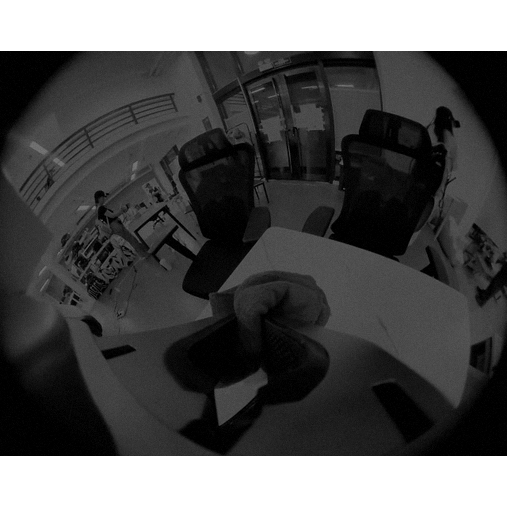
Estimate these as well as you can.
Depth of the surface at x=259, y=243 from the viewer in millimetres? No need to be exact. Approximately 328 mm.
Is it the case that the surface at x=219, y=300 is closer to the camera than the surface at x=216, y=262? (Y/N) Y.
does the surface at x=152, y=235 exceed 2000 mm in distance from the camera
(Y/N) Y.
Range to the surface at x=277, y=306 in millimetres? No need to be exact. Approximately 99 mm.
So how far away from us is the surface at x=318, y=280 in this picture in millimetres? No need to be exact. Approximately 221 mm.
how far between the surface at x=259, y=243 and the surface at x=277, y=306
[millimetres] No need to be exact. Approximately 242 mm.
